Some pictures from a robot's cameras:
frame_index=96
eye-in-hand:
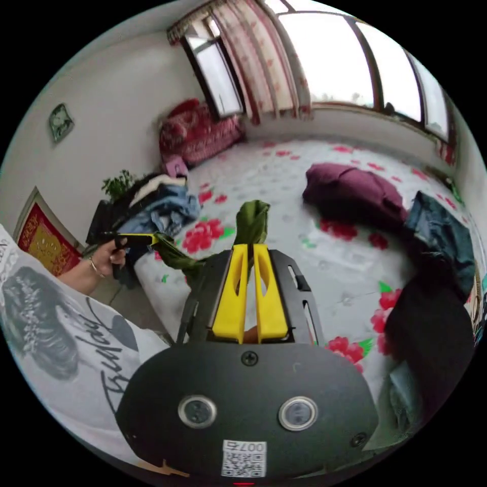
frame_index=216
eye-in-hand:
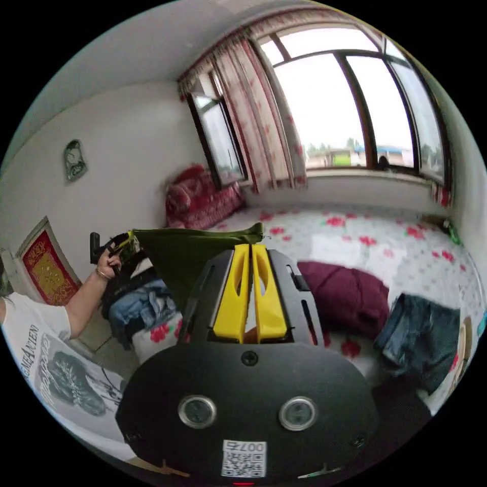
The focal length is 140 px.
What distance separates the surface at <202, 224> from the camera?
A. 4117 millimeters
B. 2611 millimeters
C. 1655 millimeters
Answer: C.
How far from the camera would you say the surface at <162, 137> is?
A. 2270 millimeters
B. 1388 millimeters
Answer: B.
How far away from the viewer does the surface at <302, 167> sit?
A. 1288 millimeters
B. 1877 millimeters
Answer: A.
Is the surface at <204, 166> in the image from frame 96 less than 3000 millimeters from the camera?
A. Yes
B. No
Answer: A.
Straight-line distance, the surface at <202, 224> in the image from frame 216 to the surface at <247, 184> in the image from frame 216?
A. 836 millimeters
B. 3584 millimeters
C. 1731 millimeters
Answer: A.
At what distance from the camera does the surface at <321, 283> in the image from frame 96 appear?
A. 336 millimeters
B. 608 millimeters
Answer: A.
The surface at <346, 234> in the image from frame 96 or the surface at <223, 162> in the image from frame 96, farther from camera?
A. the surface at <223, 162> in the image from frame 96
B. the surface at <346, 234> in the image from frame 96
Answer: A.
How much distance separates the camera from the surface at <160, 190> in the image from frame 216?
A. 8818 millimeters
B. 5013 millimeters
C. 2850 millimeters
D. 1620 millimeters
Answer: D.
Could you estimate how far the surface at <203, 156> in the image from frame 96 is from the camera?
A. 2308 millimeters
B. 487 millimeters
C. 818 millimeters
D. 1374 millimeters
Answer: D.
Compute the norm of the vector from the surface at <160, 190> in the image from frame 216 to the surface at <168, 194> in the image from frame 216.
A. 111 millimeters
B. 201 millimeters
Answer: B.
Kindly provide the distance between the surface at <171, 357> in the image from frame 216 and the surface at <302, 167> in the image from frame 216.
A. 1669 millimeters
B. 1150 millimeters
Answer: A.
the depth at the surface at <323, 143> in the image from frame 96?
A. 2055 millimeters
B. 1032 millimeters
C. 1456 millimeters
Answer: B.
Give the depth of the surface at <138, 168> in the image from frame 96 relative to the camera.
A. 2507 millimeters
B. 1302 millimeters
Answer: B.
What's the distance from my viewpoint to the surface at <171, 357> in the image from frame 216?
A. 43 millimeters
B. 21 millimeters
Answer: A.
